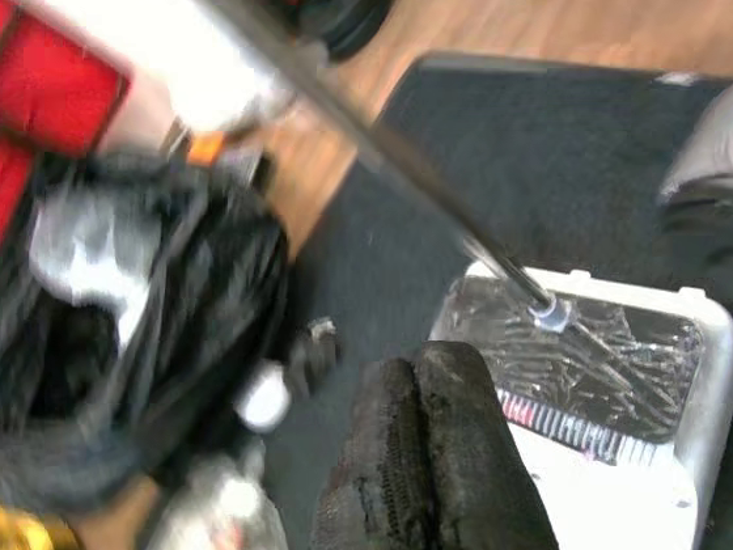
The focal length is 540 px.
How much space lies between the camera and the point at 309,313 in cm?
78.7

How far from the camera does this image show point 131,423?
0.646 metres

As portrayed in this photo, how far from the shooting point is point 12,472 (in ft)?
2.161

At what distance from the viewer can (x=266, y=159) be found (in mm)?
1023

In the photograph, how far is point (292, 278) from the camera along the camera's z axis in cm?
84.3

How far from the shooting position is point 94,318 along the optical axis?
872mm

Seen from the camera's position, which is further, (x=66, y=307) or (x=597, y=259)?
(x=66, y=307)

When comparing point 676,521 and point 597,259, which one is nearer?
point 676,521

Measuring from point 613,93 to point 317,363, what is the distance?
1.598 ft

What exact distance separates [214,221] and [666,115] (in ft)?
1.766

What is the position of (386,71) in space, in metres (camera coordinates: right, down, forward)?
(0.035, -0.347, 0.909)

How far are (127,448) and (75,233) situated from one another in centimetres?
32.0

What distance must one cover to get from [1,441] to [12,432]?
0.055 metres

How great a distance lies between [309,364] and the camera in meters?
0.721

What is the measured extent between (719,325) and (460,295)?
21.9cm

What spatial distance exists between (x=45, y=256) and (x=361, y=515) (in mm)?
822

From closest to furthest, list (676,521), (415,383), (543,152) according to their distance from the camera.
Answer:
1. (415,383)
2. (676,521)
3. (543,152)

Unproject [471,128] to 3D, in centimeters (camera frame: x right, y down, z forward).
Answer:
(14.3, -19.7, 71.7)

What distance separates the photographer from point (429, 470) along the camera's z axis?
0.067 meters

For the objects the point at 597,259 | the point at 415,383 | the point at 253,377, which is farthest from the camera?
the point at 253,377

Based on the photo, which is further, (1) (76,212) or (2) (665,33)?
(1) (76,212)

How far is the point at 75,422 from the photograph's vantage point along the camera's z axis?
67.9 cm

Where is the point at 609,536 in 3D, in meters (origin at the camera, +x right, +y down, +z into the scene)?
(0.193, 0.207, 0.413)
